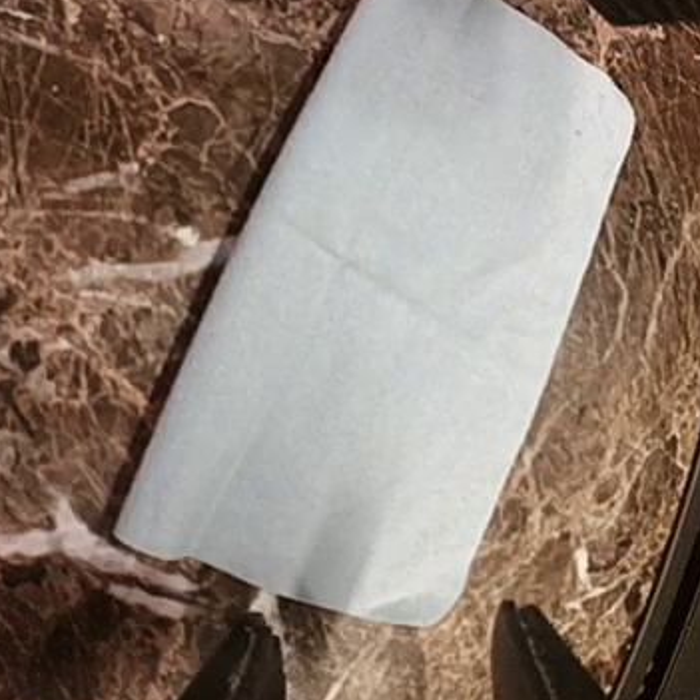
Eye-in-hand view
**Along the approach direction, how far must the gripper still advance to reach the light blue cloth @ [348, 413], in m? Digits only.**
0.043

